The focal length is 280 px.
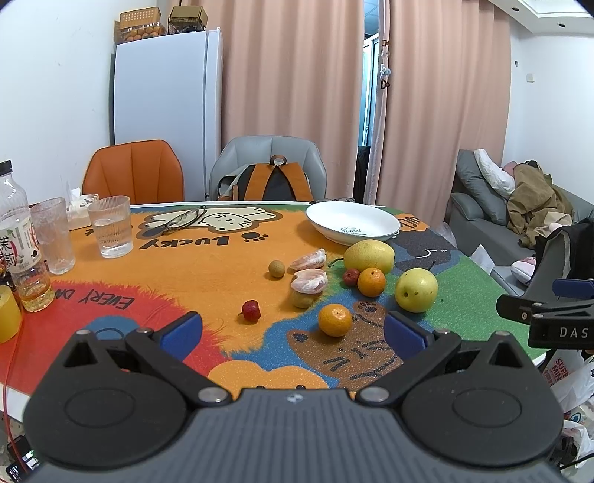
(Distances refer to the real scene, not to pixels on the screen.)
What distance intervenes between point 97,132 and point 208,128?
54.4 centimetres

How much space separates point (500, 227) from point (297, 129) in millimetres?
1662

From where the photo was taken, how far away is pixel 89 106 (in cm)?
82.8

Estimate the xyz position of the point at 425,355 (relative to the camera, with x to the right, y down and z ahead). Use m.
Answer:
(0.042, 0.034, 0.076)

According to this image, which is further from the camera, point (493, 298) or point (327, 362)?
point (493, 298)

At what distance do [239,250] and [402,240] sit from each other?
345 mm

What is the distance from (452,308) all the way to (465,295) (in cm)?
5.4

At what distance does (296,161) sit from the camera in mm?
1084

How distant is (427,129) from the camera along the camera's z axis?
5.668ft

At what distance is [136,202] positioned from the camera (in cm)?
109.4

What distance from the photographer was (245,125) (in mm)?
1595

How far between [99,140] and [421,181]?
209.4 cm

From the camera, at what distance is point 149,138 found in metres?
1.112

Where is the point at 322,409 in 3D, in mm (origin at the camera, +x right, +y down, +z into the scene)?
(7, 36, 54)

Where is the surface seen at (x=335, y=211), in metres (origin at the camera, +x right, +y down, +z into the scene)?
(0.098, -0.086, 0.639)

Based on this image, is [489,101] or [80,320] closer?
[80,320]

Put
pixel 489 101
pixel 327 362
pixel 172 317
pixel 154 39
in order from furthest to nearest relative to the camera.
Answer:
pixel 489 101
pixel 154 39
pixel 172 317
pixel 327 362

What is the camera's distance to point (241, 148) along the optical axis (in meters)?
1.079

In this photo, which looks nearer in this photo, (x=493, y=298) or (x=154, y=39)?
(x=493, y=298)

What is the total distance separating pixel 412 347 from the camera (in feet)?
0.340

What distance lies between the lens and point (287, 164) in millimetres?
1039

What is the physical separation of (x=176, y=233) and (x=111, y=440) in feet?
1.802

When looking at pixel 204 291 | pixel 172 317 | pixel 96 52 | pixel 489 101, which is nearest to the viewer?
pixel 172 317
